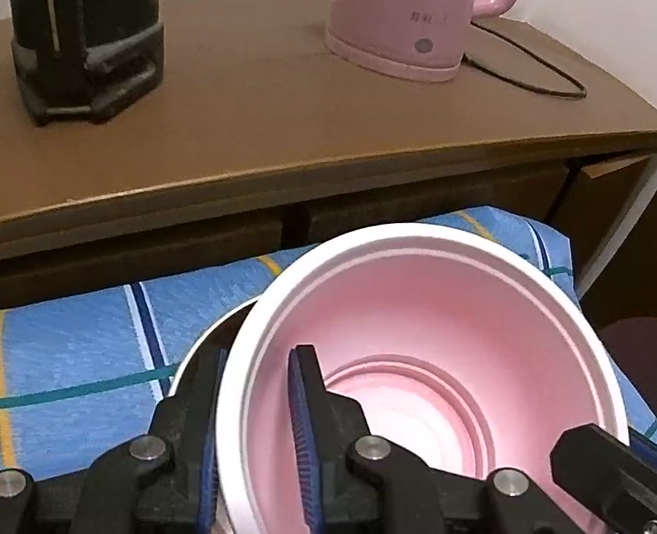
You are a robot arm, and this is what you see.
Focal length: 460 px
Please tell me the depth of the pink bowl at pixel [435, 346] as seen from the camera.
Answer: 0.152 meters
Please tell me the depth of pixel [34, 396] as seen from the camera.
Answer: 0.175 meters
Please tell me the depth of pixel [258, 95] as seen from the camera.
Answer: 0.315 meters
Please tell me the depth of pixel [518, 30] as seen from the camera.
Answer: 0.698 meters
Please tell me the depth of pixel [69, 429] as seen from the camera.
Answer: 0.171 meters
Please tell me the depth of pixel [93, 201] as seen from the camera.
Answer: 0.209 meters
